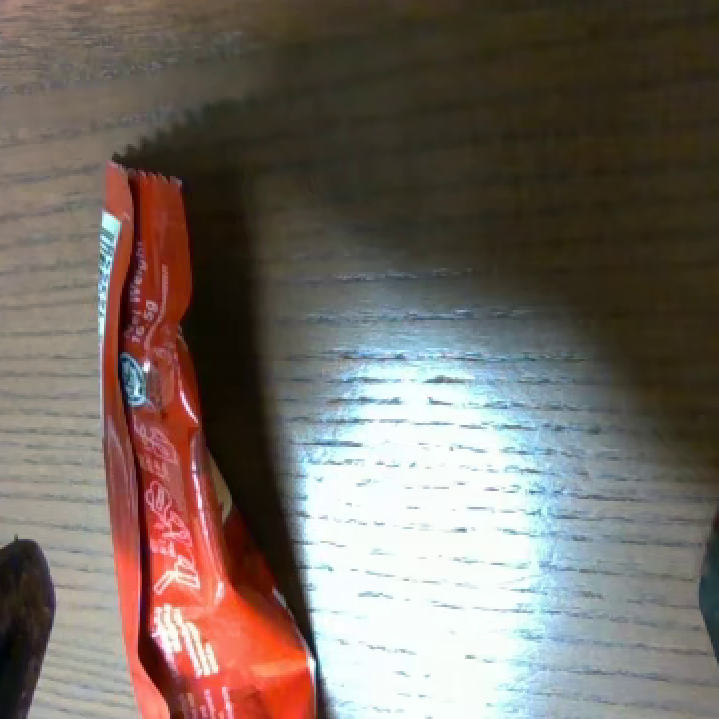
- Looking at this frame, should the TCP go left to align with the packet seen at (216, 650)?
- Yes.
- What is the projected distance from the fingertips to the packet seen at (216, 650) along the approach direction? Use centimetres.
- Estimated 0.7 centimetres.
